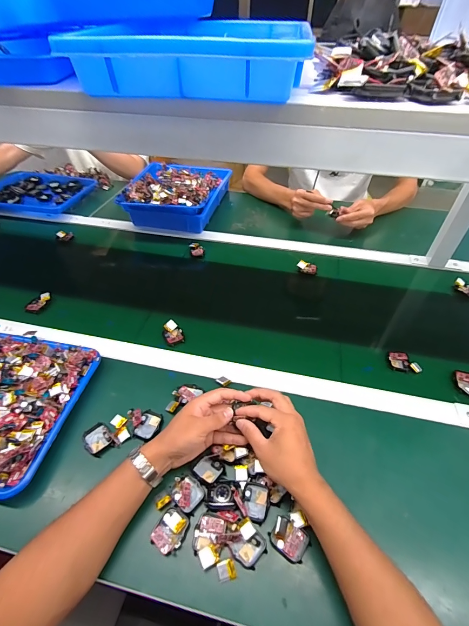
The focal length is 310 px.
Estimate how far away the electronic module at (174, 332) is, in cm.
62.8
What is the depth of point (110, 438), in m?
0.482
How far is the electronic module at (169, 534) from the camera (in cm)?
40.0
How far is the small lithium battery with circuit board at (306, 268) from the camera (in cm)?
77.9
